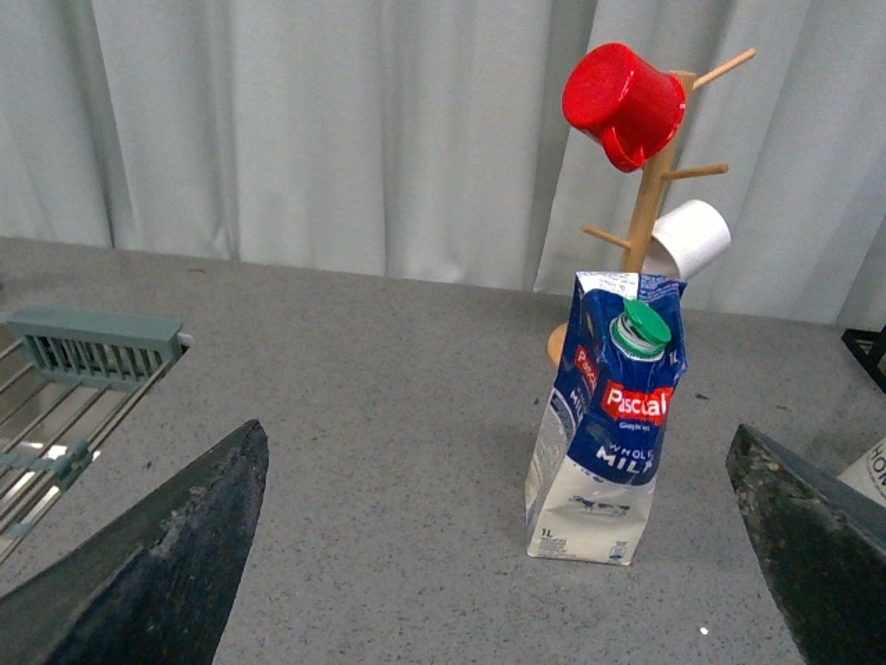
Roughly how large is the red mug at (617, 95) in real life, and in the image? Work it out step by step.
True size ≈ 9.1 cm
Endpoints: (581, 61), (666, 141)
Size in pixels = √((666 − 581)² + (141 − 61)²) = 117 px
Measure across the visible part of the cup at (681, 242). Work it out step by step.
True size ≈ 6.2 cm
Endpoints: (662, 217), (701, 269)
Size in pixels = √((701 − 662)² + (269 − 217)²) = 65 px
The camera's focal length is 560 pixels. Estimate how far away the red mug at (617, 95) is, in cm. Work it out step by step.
Distance = focal length × true size ÷ size in pixels = 560 × 9.1 ÷ 117 = 43.6 cm
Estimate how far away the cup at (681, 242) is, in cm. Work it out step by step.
Distance = focal length × true size ÷ size in pixels = 560 × 6.2 ÷ 65 = 53.4 cm
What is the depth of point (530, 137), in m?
0.617
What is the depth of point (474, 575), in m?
0.383
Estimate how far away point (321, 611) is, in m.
0.355
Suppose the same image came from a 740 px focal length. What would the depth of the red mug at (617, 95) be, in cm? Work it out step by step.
Distance = focal length × true size ÷ size in pixels = 740 × 9.1 ÷ 117 = 57.6 cm
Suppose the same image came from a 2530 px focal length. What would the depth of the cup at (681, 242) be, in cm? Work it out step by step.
Distance = focal length × true size ÷ size in pixels = 2530 × 6.2 ÷ 65 = 241.3 cm
